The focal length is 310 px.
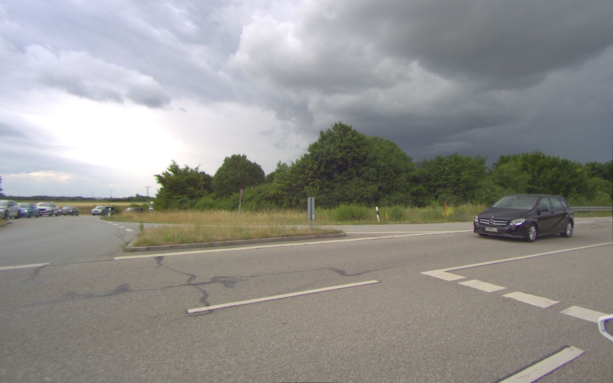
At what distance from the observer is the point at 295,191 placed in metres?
32.1

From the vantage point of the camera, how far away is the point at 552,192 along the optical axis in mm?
35018

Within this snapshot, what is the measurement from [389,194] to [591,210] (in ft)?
52.4

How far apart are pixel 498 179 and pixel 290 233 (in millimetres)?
28410

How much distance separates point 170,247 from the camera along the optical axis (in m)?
7.98

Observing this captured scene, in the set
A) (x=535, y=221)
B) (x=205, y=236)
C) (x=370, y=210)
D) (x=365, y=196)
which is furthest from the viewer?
(x=365, y=196)

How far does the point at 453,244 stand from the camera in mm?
8890

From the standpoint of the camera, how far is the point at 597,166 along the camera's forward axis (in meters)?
56.2

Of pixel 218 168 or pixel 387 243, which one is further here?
pixel 218 168

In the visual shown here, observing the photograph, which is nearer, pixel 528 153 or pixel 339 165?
pixel 339 165

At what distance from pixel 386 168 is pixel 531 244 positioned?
23.0 m

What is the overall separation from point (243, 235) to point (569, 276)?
758cm

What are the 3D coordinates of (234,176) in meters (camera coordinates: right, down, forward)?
(-9.67, -2.10, 41.17)

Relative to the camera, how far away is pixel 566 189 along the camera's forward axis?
3592 centimetres

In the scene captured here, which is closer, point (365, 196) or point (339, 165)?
point (365, 196)

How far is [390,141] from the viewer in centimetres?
3823

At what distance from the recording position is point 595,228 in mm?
13922

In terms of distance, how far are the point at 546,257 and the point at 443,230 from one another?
15.3ft

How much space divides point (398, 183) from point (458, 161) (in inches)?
273

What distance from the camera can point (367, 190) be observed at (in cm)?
2915

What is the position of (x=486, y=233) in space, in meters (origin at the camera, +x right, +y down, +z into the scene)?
(6.57, 1.40, 11.65)

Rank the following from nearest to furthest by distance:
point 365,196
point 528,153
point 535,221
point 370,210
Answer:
point 535,221, point 370,210, point 365,196, point 528,153

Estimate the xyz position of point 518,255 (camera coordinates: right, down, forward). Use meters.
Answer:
(5.08, 1.43, 7.63)
